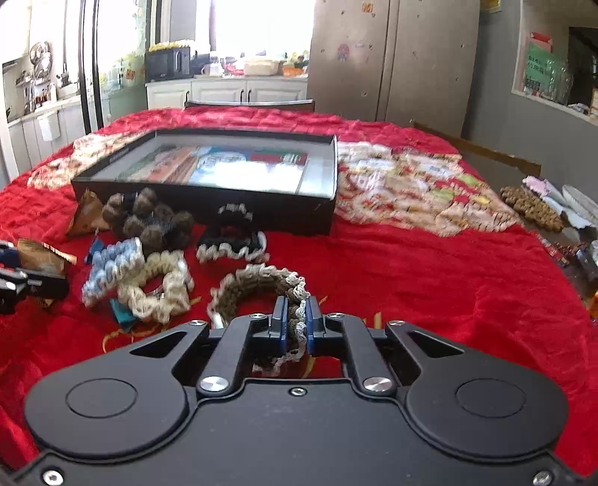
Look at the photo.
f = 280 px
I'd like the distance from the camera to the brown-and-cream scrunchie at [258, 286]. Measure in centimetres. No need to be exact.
17 cm or so.
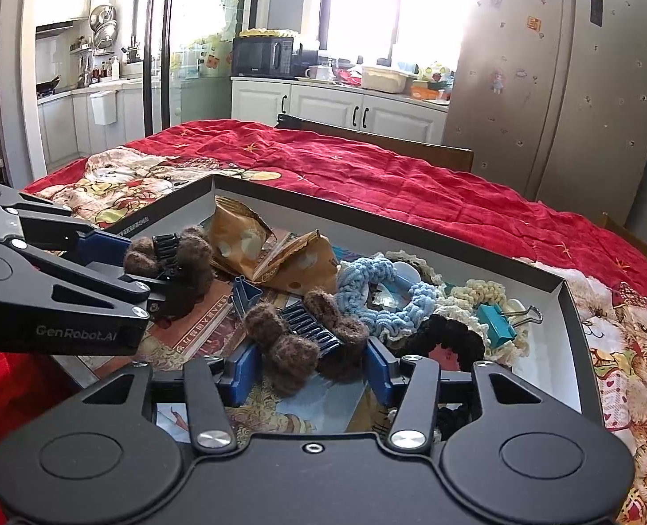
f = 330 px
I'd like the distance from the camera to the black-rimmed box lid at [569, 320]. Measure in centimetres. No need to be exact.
18 cm or so.
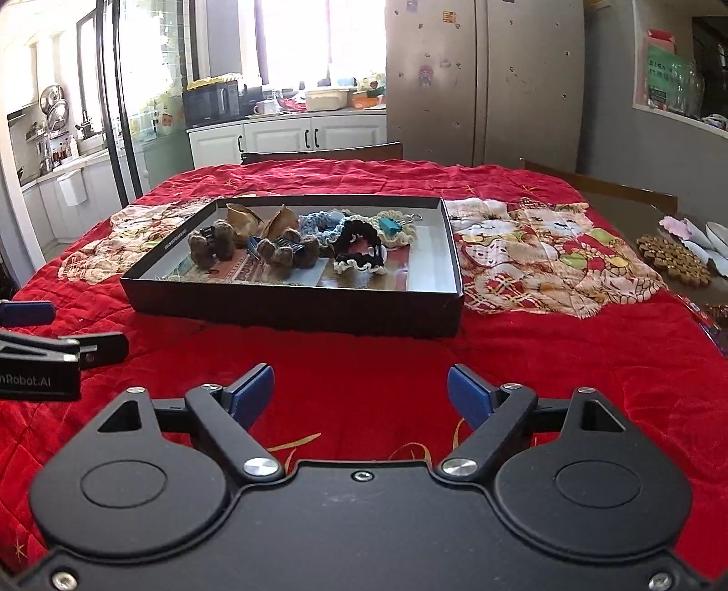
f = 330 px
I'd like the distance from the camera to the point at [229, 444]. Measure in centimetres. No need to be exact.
6 cm or so.
